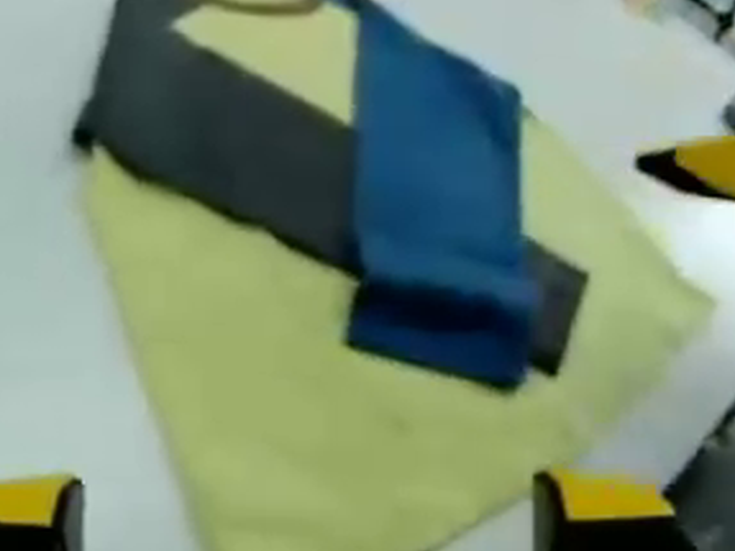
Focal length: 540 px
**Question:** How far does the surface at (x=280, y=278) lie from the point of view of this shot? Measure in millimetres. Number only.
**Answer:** 245

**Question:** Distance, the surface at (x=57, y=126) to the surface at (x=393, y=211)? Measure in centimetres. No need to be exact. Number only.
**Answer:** 19

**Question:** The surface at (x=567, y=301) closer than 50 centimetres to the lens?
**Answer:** Yes.

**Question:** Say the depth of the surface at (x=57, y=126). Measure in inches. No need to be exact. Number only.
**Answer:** 10

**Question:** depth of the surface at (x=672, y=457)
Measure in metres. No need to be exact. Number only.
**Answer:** 0.26

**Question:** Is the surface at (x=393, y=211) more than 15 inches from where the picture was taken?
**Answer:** No.

